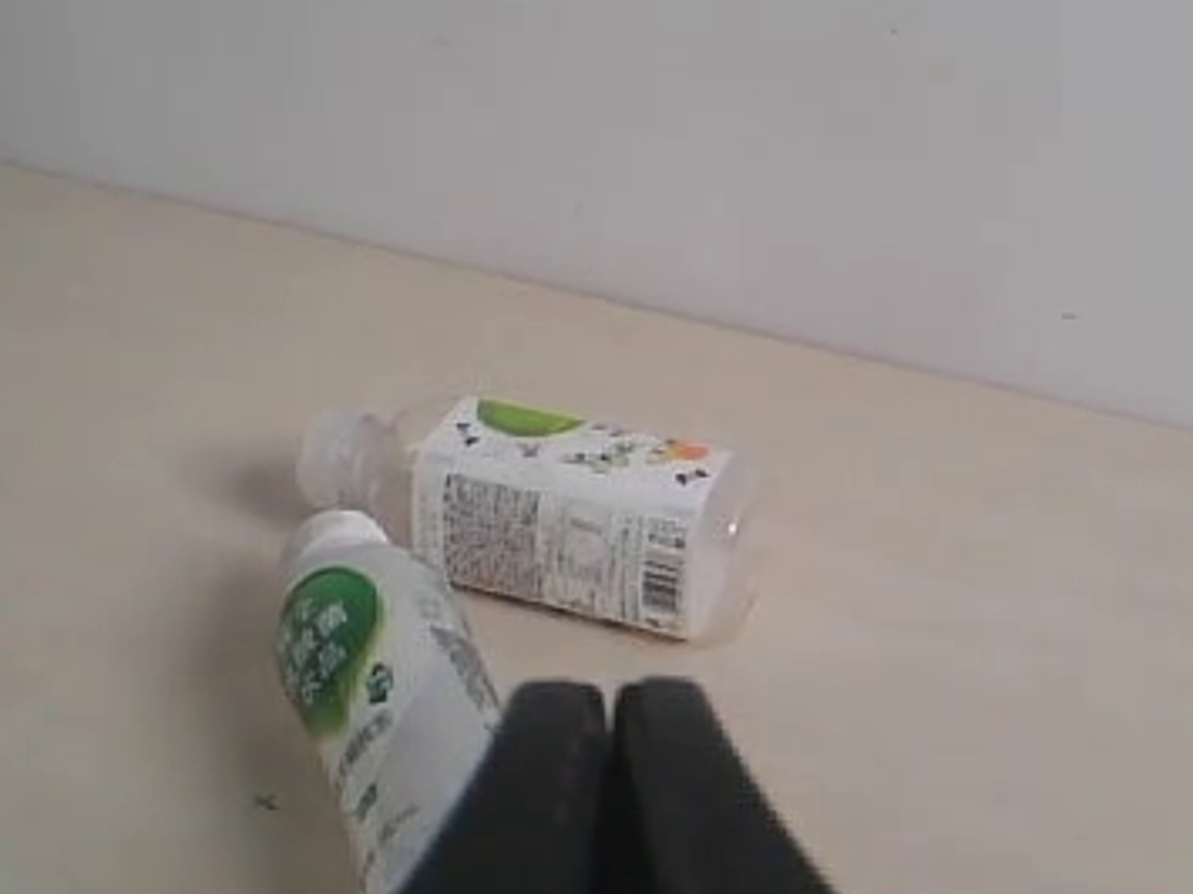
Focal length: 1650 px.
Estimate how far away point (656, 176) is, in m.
0.845
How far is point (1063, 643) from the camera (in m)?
0.633
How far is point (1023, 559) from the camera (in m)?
0.680
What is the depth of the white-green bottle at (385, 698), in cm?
50.8
